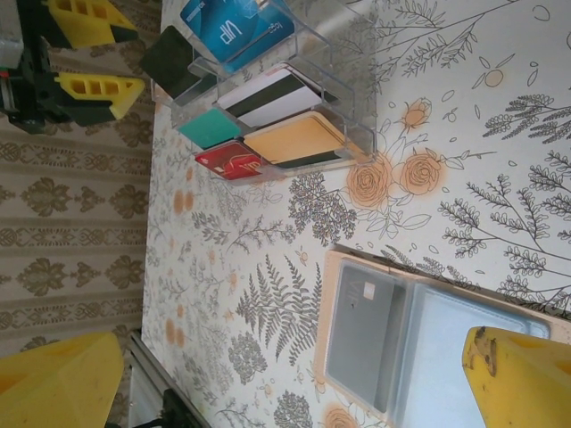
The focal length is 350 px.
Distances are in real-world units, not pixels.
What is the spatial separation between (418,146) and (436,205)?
1.57 inches

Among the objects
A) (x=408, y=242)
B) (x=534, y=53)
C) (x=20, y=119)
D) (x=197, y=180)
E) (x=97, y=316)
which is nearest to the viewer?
(x=534, y=53)

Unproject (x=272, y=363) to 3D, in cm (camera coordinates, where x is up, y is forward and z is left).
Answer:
(-14.5, 33.6, 1.5)

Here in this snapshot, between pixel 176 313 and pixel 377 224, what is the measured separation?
39.1cm

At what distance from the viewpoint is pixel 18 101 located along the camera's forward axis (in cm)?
25.3

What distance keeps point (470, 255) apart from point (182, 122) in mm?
289

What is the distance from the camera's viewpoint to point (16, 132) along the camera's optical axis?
566mm

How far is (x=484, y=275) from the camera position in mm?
189

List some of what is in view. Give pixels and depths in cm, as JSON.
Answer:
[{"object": "teal card", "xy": [210, 125], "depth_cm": 31.9}, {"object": "tan-orange card", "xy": [294, 144], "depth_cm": 26.4}, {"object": "blue VIP card", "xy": [236, 27], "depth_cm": 23.5}, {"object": "red card", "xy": [227, 160], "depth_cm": 33.6}, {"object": "grey card", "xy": [361, 334], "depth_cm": 24.2}]

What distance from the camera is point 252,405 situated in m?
0.36

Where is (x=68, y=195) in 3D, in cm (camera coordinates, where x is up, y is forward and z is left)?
(3.2, 61.9, 39.4)

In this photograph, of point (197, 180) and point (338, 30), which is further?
point (197, 180)

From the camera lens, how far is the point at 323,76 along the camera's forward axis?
0.721 feet

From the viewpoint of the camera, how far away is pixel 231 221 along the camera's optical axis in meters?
0.41

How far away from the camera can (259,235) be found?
0.36m

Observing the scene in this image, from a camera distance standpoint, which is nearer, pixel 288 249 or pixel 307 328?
pixel 307 328

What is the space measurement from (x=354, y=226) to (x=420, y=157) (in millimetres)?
70

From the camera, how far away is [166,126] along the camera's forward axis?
1.923 ft
